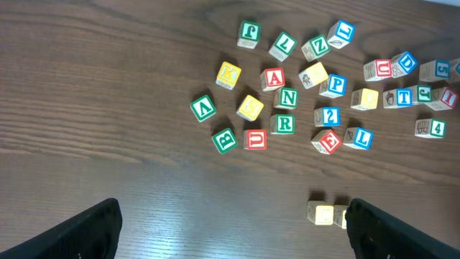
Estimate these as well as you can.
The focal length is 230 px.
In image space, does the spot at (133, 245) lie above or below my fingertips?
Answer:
below
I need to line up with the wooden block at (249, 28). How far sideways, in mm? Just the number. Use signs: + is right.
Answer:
+28
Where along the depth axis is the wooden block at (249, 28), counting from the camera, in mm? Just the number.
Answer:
366
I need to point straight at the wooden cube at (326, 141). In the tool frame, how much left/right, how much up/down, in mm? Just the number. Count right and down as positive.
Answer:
(+153, +110)
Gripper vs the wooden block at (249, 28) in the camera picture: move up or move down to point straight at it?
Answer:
up
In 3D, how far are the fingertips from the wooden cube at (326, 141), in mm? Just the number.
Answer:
320
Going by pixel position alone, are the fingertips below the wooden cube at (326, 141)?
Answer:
yes
